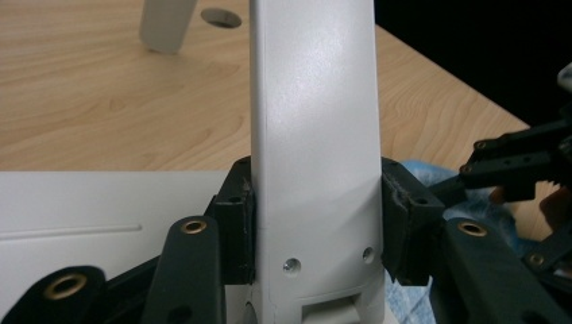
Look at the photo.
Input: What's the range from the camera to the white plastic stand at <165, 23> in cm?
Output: 25.9
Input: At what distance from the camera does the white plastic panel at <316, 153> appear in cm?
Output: 9.7
